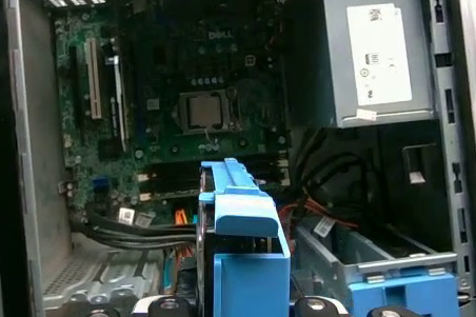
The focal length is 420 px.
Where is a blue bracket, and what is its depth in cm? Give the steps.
Position in the image: (251, 281)
Edge pixels: (214, 259), (288, 252)
Apparent size = sqrt((288 - 214)**2 + (259 - 252)**2) = 74 px
Physical size ~ 2.0 cm
Distance = focal length * physical size / apparent size = 420 * 2.0 / 74 = 11.4 cm
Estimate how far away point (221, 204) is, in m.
0.118
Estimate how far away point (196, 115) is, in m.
0.451
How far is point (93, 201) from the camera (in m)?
0.444
